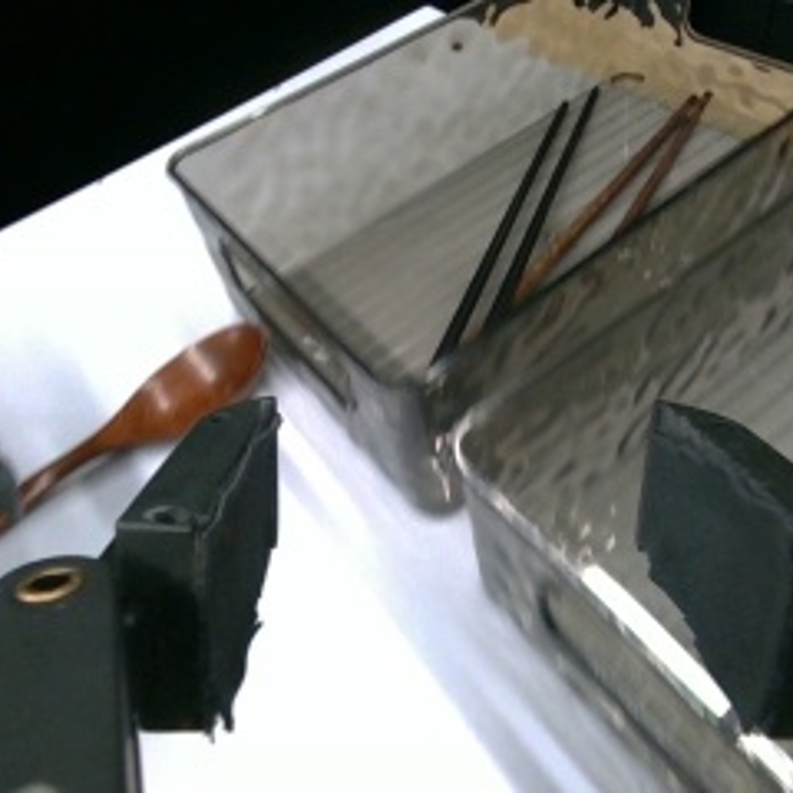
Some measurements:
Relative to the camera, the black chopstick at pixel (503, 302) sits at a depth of 30.5 cm.
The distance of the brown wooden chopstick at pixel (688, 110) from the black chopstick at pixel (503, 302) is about 15.6 cm.
